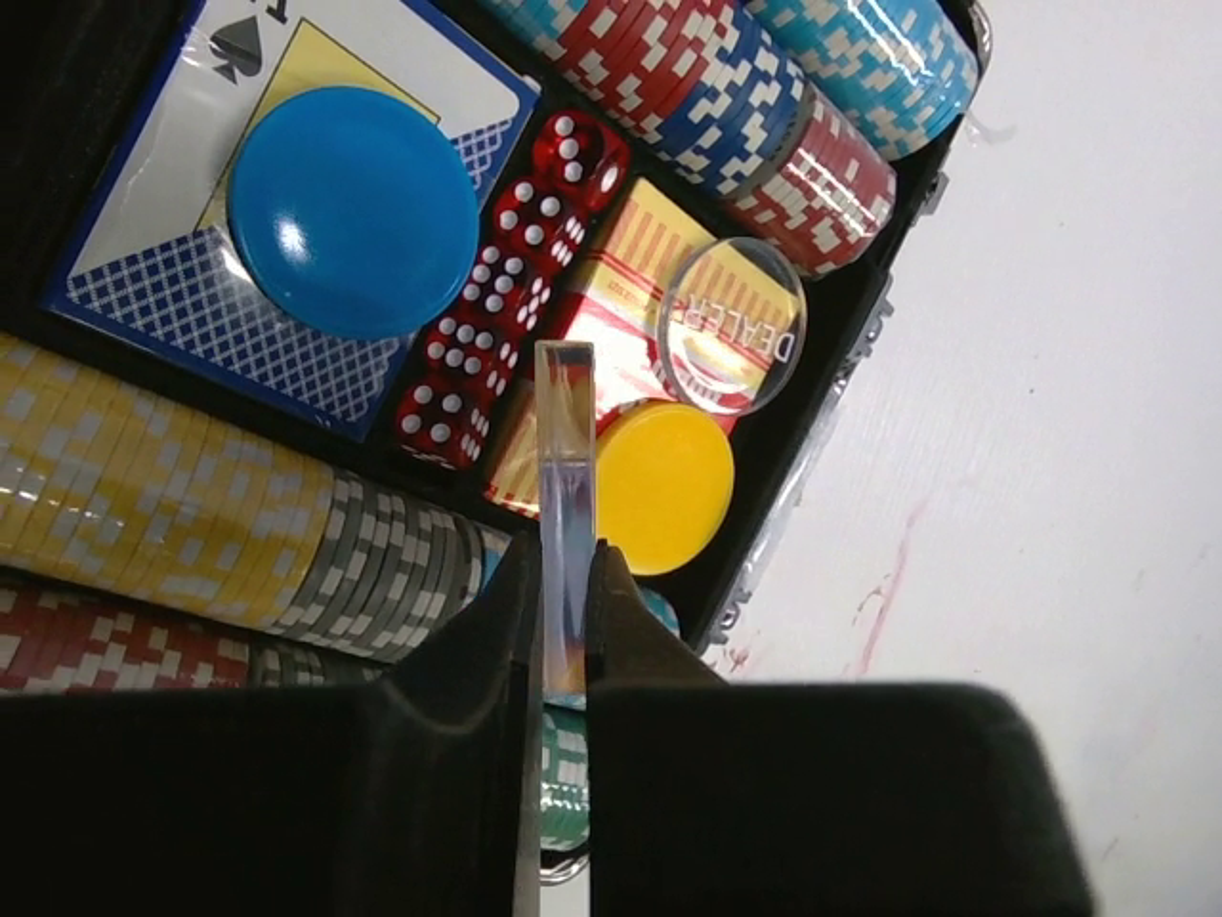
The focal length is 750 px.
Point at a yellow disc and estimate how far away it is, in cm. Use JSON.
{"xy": [663, 457], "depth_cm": 20.7}
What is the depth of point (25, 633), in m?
0.14
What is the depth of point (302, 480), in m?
0.15
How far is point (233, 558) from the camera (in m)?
0.14
